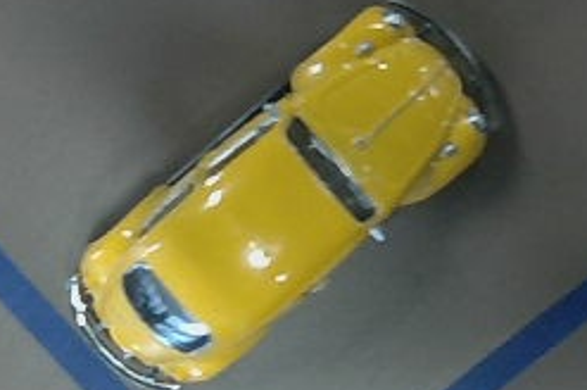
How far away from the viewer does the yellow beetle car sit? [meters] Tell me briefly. About 0.273 m.
